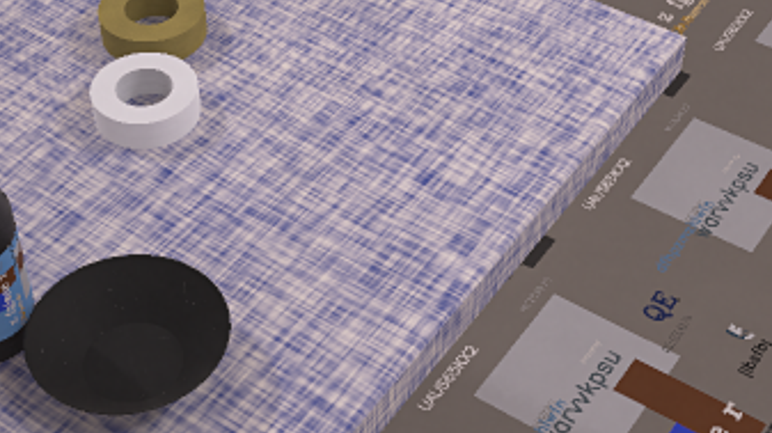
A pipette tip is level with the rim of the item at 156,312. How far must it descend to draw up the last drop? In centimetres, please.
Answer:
about 2.3 cm
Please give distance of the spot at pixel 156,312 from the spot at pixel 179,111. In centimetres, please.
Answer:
about 13.3 cm
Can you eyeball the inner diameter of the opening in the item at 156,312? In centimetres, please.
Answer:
about 9.4 cm
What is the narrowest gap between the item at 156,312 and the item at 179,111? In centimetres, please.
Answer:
about 10.2 cm
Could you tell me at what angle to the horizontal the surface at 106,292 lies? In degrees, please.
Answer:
about 44°
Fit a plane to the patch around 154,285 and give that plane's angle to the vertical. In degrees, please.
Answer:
about 45°
